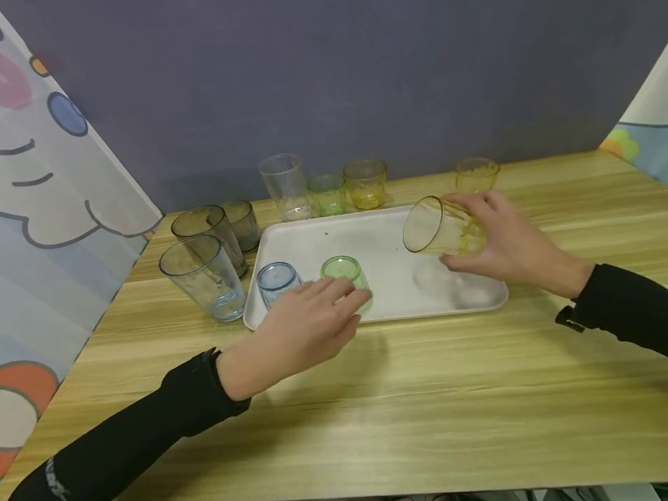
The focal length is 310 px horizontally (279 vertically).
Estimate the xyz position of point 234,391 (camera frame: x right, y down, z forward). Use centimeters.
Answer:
(-8.8, 13.8, 27.4)

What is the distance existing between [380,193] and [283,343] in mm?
421

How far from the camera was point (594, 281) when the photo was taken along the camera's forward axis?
0.325 metres

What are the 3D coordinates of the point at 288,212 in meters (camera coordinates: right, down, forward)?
(-0.093, -0.087, 0.636)

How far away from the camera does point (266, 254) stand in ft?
1.871

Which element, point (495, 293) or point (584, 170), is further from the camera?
point (584, 170)

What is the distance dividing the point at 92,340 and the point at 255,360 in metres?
0.382

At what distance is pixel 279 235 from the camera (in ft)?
1.990

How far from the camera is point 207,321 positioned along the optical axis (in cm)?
48.7

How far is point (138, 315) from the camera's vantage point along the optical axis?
1.708 feet

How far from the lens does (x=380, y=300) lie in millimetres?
461

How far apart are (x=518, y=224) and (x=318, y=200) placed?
0.363 m

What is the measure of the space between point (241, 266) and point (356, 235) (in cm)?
21.2

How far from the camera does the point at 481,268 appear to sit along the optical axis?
356mm

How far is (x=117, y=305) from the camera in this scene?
551mm

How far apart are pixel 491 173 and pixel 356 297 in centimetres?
40.9

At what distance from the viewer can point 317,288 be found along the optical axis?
1.050 ft

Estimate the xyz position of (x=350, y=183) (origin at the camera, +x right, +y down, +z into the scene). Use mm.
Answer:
(31, -143, 603)

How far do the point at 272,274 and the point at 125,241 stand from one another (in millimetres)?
369
